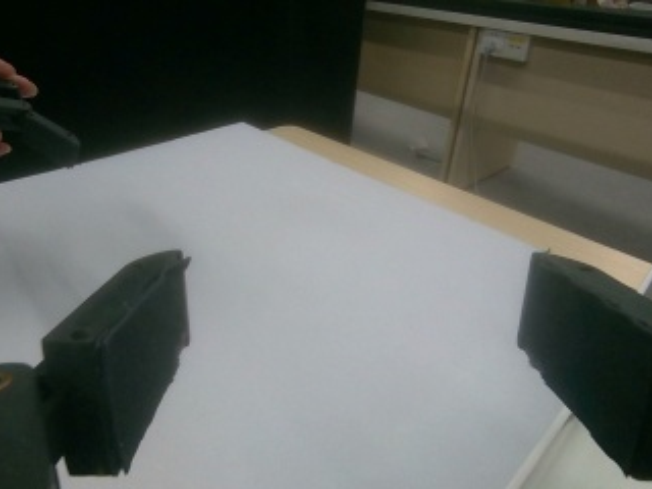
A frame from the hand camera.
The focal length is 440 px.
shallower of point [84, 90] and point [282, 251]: point [282, 251]
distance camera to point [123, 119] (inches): 48
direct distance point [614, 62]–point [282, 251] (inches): 57
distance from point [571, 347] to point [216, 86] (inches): 59
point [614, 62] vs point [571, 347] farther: point [614, 62]
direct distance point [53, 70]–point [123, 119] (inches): 8
